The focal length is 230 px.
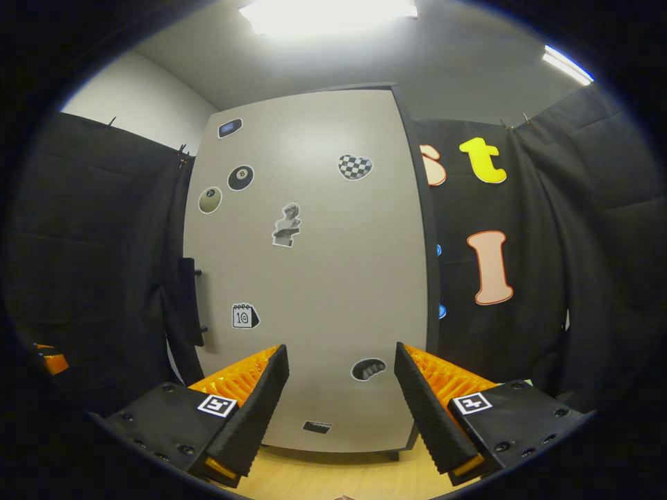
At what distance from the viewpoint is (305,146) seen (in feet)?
0.976

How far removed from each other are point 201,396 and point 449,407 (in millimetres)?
110

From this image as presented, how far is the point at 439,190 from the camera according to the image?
801 mm

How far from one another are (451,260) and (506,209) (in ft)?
1.061

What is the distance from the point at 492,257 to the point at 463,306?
0.779ft

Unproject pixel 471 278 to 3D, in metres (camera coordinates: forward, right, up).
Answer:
(0.700, 0.509, -0.115)

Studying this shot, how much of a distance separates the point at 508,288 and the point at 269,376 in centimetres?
84.8

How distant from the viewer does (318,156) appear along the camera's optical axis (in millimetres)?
293

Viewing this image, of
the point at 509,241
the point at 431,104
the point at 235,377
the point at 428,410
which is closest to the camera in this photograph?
the point at 428,410

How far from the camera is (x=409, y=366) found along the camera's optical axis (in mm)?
113

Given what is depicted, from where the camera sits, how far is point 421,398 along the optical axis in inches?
3.26

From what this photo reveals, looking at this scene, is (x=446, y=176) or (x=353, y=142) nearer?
(x=353, y=142)

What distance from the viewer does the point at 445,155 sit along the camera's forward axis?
2.608ft

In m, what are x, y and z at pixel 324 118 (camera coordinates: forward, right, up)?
(0.302, -0.016, 0.243)

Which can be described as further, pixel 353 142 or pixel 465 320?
pixel 465 320

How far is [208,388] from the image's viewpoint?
7.8 centimetres

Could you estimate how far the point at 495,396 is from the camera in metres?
0.055
